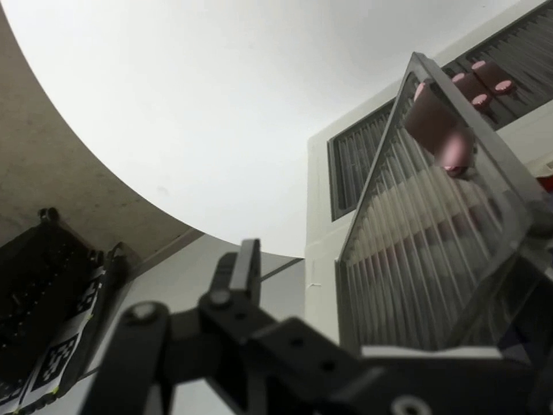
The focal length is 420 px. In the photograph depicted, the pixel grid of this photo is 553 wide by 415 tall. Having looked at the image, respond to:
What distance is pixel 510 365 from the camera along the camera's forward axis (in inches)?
3.64

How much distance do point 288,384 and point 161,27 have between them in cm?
61.9

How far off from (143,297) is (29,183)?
2.197 feet

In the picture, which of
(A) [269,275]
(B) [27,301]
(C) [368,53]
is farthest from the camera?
(B) [27,301]

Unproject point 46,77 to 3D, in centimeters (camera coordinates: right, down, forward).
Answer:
(-35.4, -20.0, 66.8)

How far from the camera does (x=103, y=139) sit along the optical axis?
714mm

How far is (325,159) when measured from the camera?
1.900 ft

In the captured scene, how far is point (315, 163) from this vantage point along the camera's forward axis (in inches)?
23.37

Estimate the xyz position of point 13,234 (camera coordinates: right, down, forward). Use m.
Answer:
(-1.136, 0.119, 1.881)

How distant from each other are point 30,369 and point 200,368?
1.603 m

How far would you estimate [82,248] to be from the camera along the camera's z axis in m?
1.849

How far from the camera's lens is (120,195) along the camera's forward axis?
1.721 meters

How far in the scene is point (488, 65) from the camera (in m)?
0.454

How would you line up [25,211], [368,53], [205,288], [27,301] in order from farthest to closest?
1. [25,211]
2. [27,301]
3. [205,288]
4. [368,53]

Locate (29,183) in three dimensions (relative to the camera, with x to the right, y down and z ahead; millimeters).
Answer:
(-984, -98, 1734)

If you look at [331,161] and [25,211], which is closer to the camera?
[331,161]

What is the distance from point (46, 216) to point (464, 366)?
6.438ft

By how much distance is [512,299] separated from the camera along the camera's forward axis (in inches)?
5.63

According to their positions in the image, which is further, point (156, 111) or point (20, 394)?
point (20, 394)

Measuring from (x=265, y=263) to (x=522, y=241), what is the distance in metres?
1.055

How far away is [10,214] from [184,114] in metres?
1.515

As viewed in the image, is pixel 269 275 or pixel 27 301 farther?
pixel 27 301

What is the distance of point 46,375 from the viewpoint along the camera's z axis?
1.502 m
